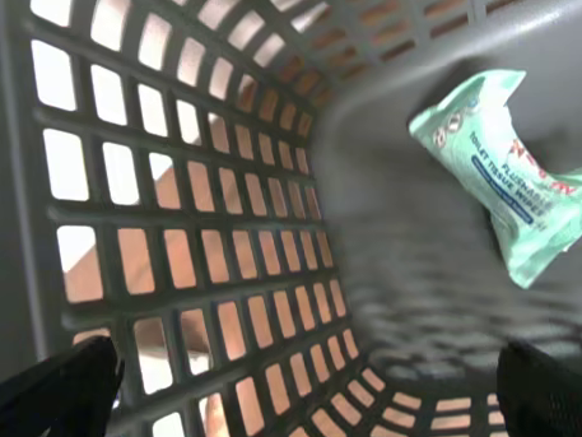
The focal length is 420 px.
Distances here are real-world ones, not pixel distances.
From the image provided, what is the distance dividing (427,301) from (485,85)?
143 mm

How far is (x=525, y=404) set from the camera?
81 mm

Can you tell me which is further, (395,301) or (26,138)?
(395,301)

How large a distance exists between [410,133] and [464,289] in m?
0.113

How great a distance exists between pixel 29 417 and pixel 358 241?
0.249 meters

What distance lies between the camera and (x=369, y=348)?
0.289m

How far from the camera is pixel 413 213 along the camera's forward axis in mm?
287

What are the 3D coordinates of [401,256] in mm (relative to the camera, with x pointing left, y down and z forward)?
(-78, 27, 289)

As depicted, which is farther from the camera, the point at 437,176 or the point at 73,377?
the point at 437,176

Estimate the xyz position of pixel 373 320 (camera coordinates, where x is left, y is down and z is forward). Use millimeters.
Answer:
(-59, 72, 292)

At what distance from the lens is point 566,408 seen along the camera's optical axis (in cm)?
6.8

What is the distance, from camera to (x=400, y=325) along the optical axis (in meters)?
0.286

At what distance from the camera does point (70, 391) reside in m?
0.081

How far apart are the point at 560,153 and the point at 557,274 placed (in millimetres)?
76

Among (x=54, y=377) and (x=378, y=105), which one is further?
(x=378, y=105)

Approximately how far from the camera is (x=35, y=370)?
76mm

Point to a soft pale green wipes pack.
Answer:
[513,170]

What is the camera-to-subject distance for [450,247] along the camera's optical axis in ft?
0.905
